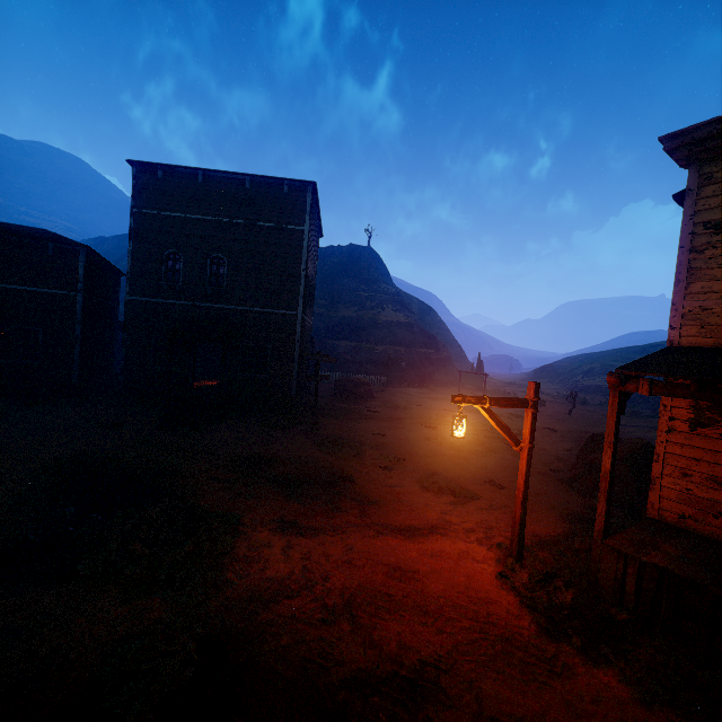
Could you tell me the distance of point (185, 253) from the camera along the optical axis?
55.1ft

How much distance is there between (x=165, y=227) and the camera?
16.7 metres

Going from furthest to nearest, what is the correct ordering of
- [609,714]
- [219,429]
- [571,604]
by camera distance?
[219,429], [571,604], [609,714]

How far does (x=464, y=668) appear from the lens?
4.37 m

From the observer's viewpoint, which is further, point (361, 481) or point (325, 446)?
point (325, 446)

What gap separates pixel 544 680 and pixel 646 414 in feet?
106

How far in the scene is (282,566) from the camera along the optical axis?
6000 millimetres

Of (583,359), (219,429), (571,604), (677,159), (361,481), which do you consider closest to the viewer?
(571,604)

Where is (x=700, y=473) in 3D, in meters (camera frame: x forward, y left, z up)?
(6.33, -5.95, -1.97)

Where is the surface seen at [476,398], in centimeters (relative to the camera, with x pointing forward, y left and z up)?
(615, -197, -64)

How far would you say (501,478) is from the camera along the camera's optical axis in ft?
37.4

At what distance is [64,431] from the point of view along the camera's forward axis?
12.1 metres

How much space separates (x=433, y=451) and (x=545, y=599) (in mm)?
8587

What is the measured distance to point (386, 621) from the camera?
502 cm

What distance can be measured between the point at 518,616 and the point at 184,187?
1938 centimetres

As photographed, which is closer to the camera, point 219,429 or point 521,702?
point 521,702

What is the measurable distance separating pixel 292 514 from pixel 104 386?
17.5 metres

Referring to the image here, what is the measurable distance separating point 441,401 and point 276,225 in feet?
57.2

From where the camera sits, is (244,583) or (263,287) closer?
(244,583)

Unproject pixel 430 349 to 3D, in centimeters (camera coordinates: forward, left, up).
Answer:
(4088, -786, 134)

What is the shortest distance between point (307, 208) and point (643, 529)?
16551 mm

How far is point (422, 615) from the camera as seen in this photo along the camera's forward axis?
519 centimetres

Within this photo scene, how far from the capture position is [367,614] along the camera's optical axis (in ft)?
16.8
